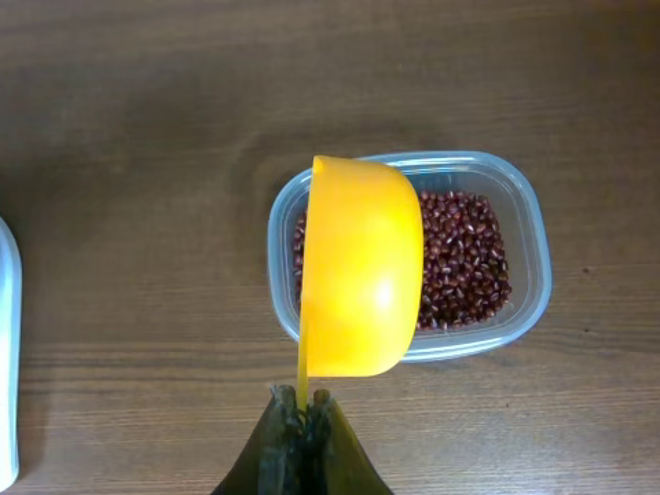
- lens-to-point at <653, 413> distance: 312 millimetres.
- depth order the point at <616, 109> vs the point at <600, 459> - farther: The point at <616, 109>.
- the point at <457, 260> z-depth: 293 millimetres.
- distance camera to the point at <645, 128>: 353 millimetres.
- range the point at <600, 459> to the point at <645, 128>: 248 millimetres.
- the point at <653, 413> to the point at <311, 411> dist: 333 millimetres.
